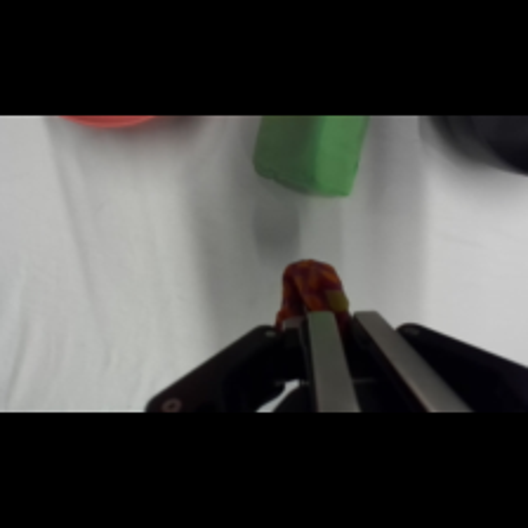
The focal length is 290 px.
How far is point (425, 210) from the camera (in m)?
0.300
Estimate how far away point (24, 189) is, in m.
0.277
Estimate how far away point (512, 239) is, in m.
0.311
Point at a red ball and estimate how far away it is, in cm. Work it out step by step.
Position in the image: (309, 284)
Edge pixels: (284, 294), (342, 294)
Apparent span = 342 − 284 = 58 px
Actual span ≈ 2.9 cm
Distance from the camera = focal length × actual span ÷ apparent span = 290 × 2.9 ÷ 58 = 14.5 cm
